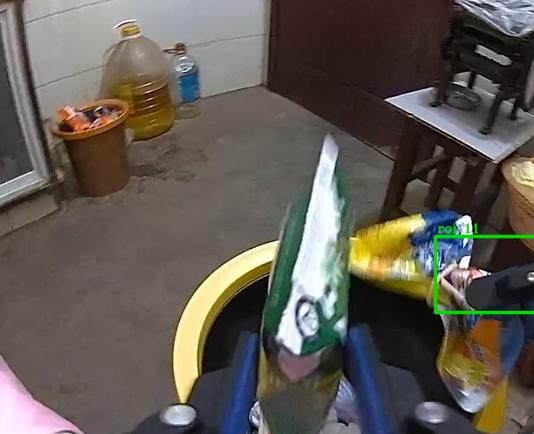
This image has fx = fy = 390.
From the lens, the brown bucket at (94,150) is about 116 cm away.
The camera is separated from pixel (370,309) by 39 cm.
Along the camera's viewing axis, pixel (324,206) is 11 cm out.
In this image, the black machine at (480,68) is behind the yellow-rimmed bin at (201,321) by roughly 43 cm.
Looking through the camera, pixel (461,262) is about 28 cm away.
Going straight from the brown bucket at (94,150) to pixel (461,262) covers 117 cm.
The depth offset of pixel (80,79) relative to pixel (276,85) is -50 cm.
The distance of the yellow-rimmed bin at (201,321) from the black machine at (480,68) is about 80 cm.
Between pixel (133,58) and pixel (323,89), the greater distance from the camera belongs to pixel (323,89).
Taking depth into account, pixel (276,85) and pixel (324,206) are 201 cm apart.
